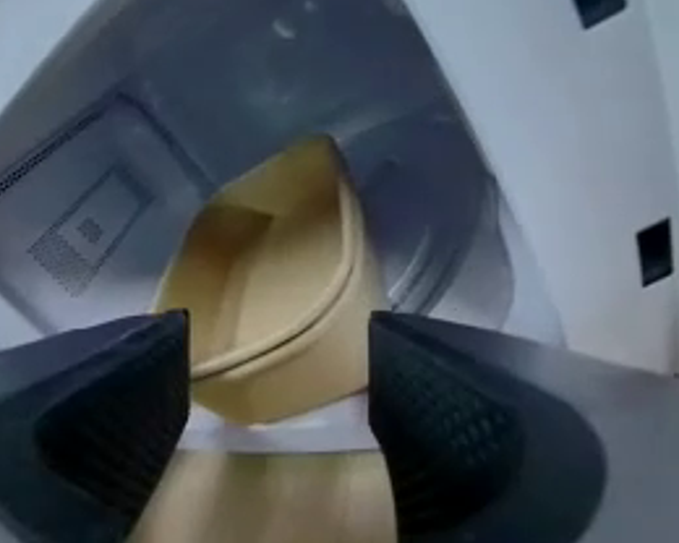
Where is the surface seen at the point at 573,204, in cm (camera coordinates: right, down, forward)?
(5.6, -1.3, 9.1)

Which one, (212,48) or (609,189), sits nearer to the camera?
(609,189)

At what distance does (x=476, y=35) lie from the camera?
0.06m

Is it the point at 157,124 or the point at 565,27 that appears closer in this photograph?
the point at 565,27

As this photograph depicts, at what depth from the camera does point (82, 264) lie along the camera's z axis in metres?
0.30

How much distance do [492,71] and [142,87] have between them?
390 millimetres

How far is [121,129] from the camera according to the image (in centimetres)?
34.2

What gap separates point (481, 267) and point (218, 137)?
1.009 feet

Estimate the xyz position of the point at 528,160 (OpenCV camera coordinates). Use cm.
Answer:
(4.2, -2.2, 8.3)

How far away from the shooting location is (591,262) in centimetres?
10.4

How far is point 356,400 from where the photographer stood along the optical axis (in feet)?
0.62

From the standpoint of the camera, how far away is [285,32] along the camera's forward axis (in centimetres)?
29.4

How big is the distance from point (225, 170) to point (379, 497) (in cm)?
34.1

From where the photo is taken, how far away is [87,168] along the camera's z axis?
1.017 ft

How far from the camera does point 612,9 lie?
5.6 cm

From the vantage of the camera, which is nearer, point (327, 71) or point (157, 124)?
point (327, 71)

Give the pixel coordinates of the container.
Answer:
[272,270]

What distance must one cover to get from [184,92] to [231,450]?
0.32 meters
